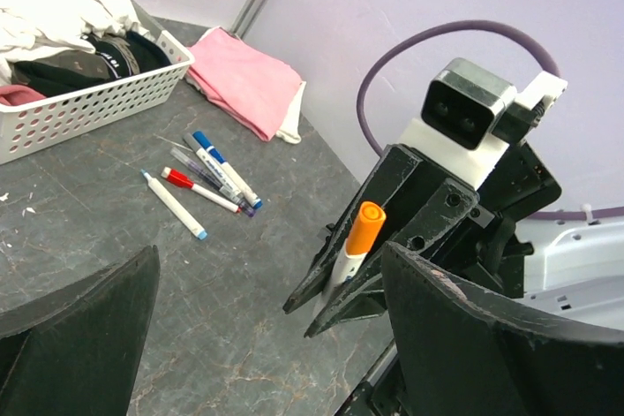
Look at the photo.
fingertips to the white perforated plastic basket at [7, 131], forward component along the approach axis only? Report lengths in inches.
7.2in
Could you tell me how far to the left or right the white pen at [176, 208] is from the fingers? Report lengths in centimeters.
11.2cm left
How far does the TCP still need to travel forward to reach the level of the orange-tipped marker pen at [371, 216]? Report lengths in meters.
0.025m
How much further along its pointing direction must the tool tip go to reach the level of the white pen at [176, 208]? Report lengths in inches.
8.0in
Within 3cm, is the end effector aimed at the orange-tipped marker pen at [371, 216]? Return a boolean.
False
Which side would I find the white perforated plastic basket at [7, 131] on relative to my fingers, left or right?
Left
